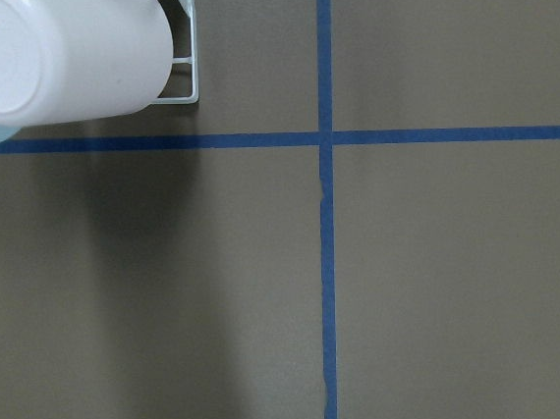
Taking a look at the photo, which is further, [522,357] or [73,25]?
[522,357]

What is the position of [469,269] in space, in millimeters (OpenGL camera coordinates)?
(141, -45, -335)

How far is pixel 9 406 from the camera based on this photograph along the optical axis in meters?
0.342

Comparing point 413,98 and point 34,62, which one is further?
point 413,98

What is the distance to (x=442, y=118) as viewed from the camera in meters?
0.327

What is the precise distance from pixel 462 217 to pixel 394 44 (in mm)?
135

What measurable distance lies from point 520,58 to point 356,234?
174mm

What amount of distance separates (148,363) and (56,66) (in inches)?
9.44

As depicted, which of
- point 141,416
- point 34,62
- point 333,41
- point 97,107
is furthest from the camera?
point 141,416

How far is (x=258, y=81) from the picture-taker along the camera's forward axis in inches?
12.77

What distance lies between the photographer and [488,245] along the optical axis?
13.14 inches

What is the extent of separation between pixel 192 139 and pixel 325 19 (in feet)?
0.422

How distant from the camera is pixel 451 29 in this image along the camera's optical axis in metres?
0.322

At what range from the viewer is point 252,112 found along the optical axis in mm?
326

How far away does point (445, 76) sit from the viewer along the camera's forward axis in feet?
1.064

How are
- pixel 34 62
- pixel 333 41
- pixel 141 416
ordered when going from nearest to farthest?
pixel 34 62 → pixel 333 41 → pixel 141 416

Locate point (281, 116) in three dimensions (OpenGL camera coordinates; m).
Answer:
(0.001, 0.067, -0.326)

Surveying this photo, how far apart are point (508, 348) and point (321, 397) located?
0.478 feet

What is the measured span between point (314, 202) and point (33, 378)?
24.5 centimetres

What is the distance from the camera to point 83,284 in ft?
1.099

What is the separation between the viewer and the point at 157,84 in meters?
0.235

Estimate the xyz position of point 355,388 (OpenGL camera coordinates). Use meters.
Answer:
(0.057, -0.135, -0.342)

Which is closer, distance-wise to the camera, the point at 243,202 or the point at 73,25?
the point at 73,25
